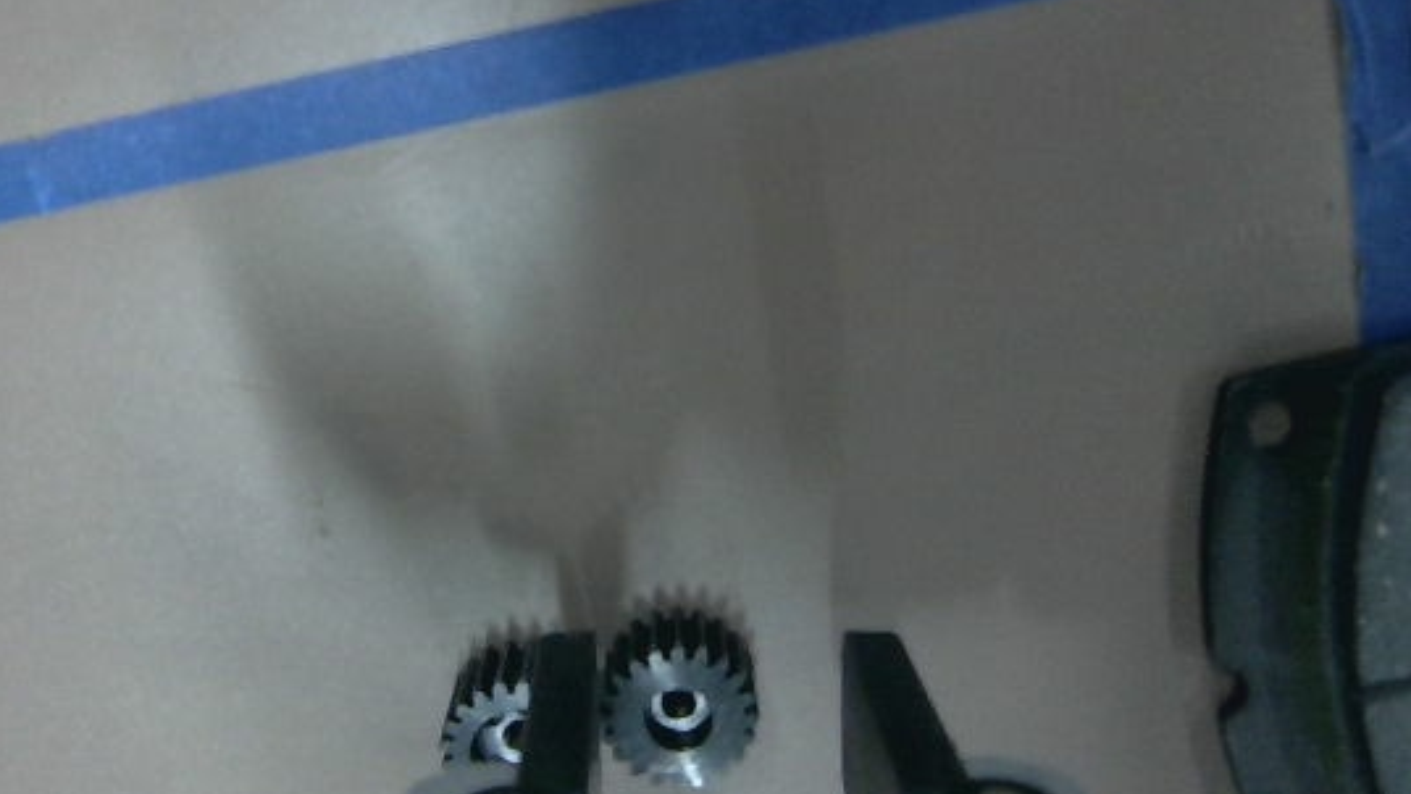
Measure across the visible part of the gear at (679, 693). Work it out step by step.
Real size ≈ 2.3 cm
Edge pixels: (679, 611), (679, 782)
Size in pixels = 782 - 611 = 171 px
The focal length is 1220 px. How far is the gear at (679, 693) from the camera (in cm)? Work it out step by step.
Depth = focal length · real size / size in pixels = 1220 · 2.3 / 171 = 16.4 cm
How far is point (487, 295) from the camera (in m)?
0.163
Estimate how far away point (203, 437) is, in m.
0.168
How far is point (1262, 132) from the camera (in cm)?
15.7
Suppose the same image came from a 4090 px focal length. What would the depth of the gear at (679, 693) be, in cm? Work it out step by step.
Depth = focal length · real size / size in pixels = 4090 · 2.3 / 171 = 55.0 cm
